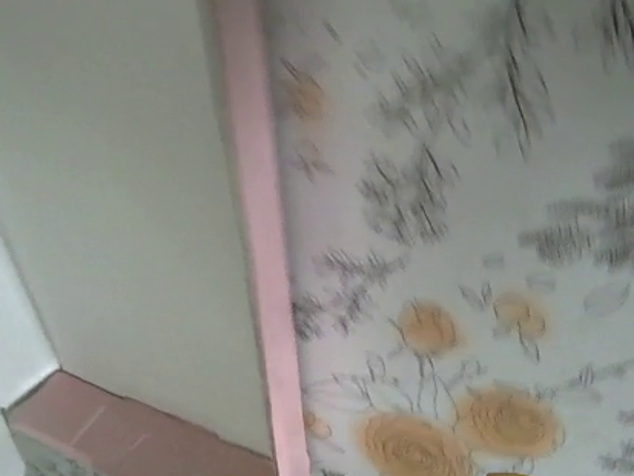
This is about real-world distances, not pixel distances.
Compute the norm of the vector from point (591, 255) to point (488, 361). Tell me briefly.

Straight-line distance, point (591, 255) to point (488, 361): 4.4 centimeters.

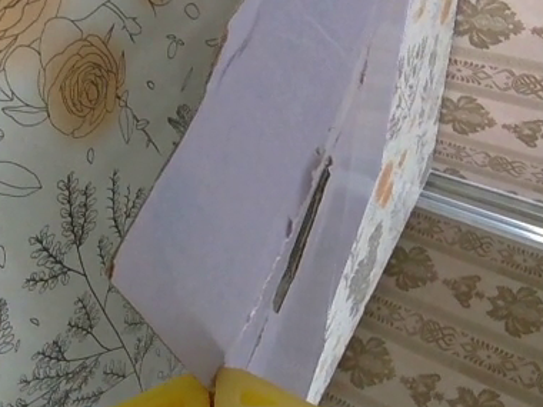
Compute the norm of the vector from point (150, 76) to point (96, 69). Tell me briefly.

Straight-line distance, point (150, 76) to point (96, 69): 2.4 centimeters.

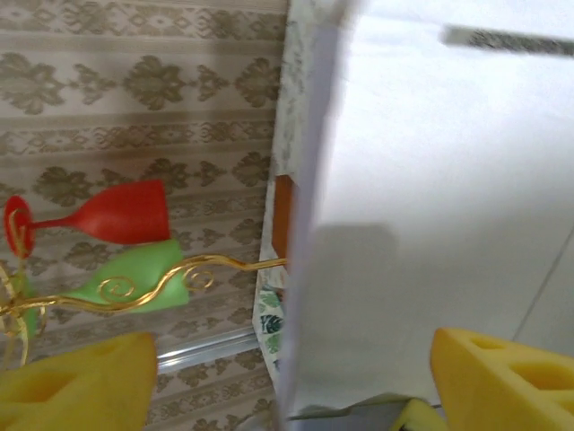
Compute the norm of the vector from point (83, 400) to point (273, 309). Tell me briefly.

Straight-line distance, point (83, 400) to point (273, 309): 46.3 centimeters.

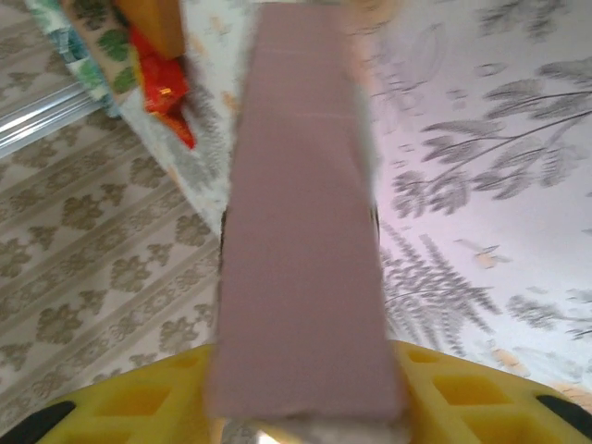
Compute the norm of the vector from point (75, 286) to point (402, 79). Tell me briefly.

Straight-line distance, point (75, 286) to point (402, 79): 66.8 centimeters.

